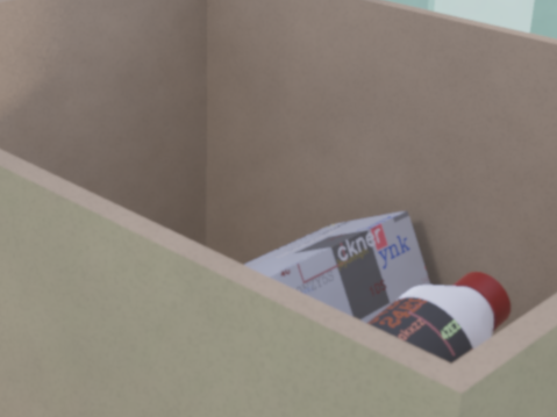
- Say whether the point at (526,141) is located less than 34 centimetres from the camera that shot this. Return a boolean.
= false
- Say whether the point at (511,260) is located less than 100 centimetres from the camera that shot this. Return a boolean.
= true
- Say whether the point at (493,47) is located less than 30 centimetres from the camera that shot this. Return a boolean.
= false
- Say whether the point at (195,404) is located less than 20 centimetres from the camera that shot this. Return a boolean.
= false
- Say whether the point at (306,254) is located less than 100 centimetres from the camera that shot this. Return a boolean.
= true
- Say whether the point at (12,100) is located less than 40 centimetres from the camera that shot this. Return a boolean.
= false
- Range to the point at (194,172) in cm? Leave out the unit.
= 73.0
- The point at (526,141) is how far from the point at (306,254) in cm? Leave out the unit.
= 13.1
